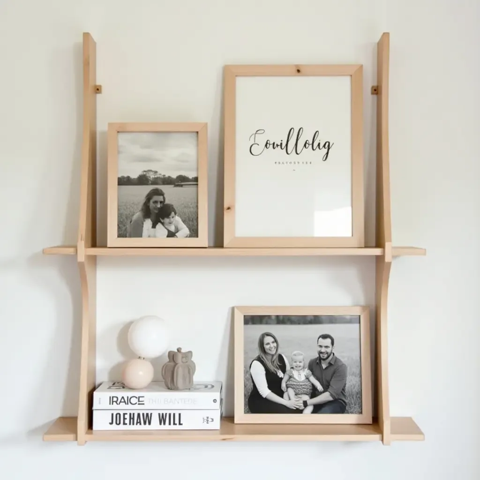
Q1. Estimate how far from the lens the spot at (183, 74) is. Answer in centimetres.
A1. 155.4 centimetres

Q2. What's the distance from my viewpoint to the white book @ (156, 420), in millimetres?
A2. 1480 millimetres

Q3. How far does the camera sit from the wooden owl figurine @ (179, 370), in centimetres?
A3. 148.6 centimetres

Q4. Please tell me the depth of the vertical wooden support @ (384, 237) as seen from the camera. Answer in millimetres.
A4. 1481 millimetres

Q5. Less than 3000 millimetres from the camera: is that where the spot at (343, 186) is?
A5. Yes

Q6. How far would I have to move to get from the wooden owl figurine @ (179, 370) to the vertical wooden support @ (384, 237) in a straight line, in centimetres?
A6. 44.6 centimetres

